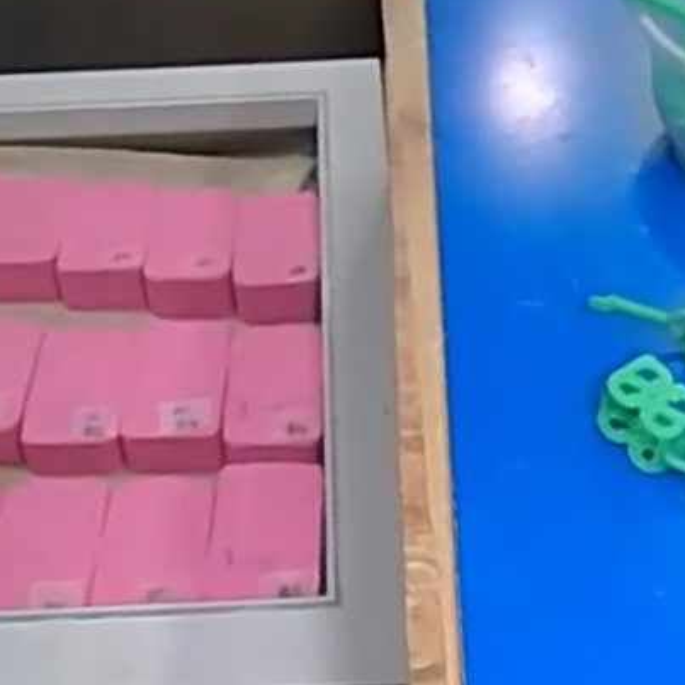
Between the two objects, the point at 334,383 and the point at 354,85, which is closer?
the point at 334,383

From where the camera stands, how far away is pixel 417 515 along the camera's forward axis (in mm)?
321

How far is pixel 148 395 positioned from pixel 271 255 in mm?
103

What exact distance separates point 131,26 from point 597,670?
0.678 m

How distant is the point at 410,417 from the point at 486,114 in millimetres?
153

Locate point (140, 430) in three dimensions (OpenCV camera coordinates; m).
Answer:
(-0.091, 0.039, 0.563)

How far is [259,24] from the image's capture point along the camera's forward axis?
2.867 ft

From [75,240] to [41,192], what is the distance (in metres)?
0.050

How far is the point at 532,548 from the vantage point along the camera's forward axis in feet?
1.019

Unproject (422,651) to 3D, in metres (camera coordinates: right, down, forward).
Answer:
(0.018, 0.071, 0.295)

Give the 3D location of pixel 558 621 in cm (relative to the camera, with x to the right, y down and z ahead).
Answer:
(5.0, 6.4, 29.7)

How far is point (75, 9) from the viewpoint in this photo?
850mm

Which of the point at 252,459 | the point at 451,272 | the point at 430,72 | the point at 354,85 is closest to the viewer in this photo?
the point at 451,272

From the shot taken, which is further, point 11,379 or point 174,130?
point 174,130

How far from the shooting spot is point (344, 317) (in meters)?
0.606

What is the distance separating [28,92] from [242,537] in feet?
1.087

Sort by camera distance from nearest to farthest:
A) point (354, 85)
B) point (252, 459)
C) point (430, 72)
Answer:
point (430, 72)
point (252, 459)
point (354, 85)

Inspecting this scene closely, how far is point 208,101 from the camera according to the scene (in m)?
0.717

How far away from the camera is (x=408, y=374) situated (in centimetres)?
35.4

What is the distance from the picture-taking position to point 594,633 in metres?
0.296

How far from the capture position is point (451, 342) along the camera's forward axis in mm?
359

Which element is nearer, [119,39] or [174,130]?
[174,130]

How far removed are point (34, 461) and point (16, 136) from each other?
0.778 ft
